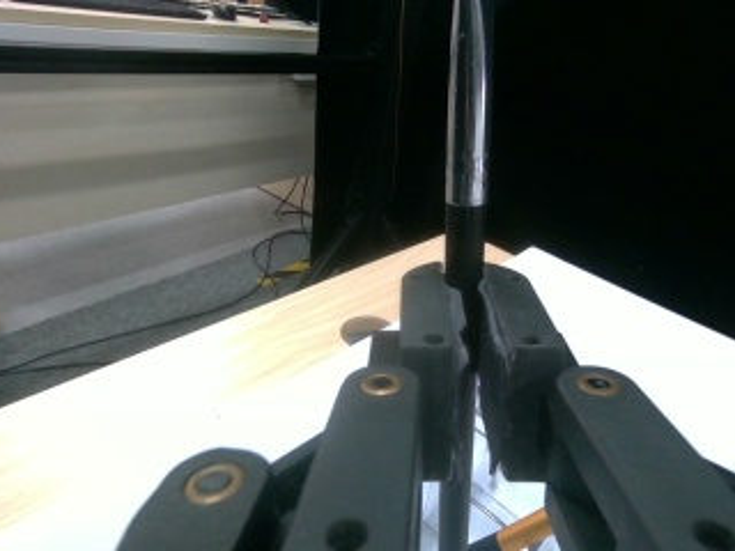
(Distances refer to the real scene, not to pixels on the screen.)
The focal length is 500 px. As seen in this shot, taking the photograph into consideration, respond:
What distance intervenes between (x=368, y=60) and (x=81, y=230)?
1.073 metres

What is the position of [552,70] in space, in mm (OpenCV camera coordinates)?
(400, -445, 1041)

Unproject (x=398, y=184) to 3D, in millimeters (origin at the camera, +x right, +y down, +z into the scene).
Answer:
(95, -269, 1481)

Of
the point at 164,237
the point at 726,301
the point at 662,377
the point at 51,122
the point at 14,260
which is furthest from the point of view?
the point at 164,237

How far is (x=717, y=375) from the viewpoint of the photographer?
1.283 feet

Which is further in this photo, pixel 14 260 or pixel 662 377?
pixel 14 260

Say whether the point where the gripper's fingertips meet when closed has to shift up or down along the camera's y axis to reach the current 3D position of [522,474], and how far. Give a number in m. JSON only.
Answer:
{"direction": "down", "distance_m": 0.025}

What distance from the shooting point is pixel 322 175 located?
1.396 m

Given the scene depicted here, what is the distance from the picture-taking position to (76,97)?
1.194m

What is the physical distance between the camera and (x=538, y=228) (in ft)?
3.858

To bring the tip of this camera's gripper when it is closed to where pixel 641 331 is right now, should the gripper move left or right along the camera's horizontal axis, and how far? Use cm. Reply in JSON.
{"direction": "right", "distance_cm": 23.2}

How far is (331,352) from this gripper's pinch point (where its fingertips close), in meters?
0.295

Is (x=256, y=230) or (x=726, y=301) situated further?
(x=256, y=230)

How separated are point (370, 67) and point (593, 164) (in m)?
0.612

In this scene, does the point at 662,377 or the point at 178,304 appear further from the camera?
the point at 178,304

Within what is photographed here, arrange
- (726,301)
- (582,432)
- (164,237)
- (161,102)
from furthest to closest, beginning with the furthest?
(164,237) > (161,102) > (726,301) > (582,432)

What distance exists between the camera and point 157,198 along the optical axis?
1464 mm

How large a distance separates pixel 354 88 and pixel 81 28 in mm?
599

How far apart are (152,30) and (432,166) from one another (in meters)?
0.747

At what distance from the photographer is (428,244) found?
585 mm

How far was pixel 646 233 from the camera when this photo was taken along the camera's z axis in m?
0.991

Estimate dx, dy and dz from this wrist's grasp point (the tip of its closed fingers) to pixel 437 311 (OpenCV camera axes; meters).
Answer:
(-0.008, -0.001, -0.026)

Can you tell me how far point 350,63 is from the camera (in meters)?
1.215

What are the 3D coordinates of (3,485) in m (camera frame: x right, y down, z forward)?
(-0.187, 0.109, 0.274)

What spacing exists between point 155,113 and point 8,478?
1237mm

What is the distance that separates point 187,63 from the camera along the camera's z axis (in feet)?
3.014

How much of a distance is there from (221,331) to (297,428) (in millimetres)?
133
